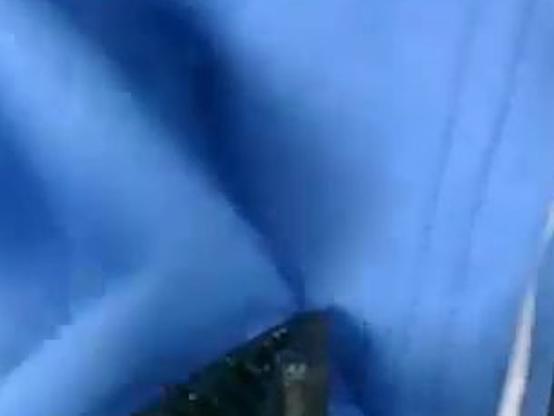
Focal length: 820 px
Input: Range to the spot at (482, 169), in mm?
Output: 115mm
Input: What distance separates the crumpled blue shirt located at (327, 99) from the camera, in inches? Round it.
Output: 5in
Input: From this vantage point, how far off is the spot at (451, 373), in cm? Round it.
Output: 13cm
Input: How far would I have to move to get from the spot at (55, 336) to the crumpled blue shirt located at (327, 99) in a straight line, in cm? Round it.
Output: 5cm
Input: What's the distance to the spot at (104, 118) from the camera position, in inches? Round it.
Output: 5in
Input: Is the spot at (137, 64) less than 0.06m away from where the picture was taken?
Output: nope
